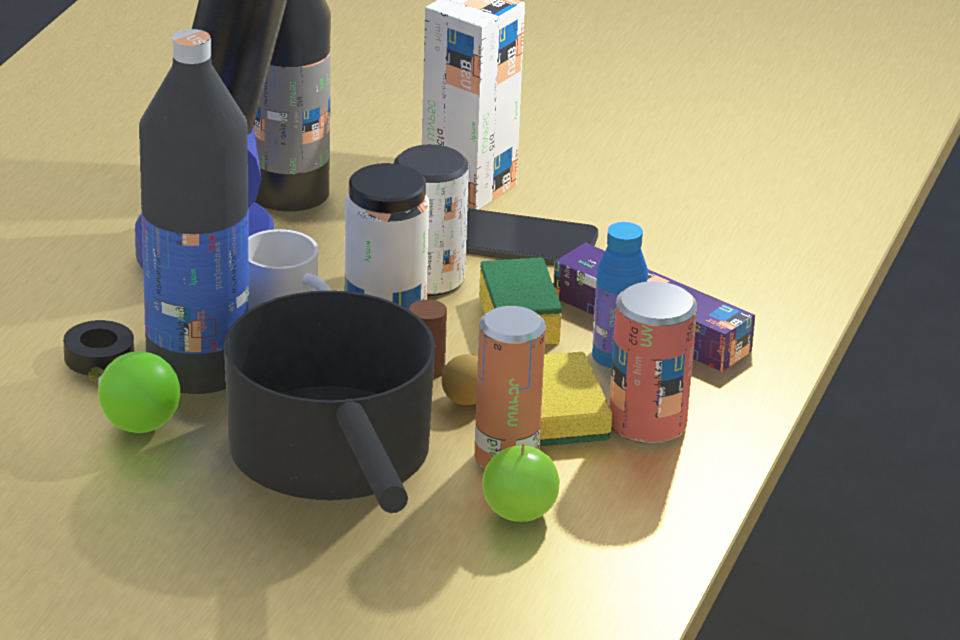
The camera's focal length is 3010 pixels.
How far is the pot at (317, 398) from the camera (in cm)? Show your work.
True size ≈ 16.4 cm
Edges: (226, 393), (431, 405)
Apparent size = √((431 - 226)² + (405 - 393)²) = 205 px
Distance = focal length · true size / apparent size = 3010 · 16.4 / 205 = 240.8 cm
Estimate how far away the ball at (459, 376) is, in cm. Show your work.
True size ≈ 4.0 cm
Edges: (458, 403), (460, 355)
Apparent size = √((460 - 458)² + (403 - 355)²) = 48 px
Distance = focal length · true size / apparent size = 3010 · 4.0 / 48 = 250.8 cm
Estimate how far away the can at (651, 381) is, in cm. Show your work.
True size ≈ 13.4 cm
Edges: (647, 443), (658, 282)
Apparent size = √((658 - 647)² + (443 - 282)²) = 161 px
Distance = focal length · true size / apparent size = 3010 · 13.4 / 161 = 250.5 cm
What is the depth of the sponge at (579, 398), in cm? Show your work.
True size ≈ 5.2 cm
Edges: (542, 398), (605, 398)
Apparent size = 605 - 542 = 63 px
Distance = focal length · true size / apparent size = 3010 · 5.2 / 63 = 248.4 cm
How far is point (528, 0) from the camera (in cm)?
320.2
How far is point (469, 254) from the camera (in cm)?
274.1
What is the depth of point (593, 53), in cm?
309.9
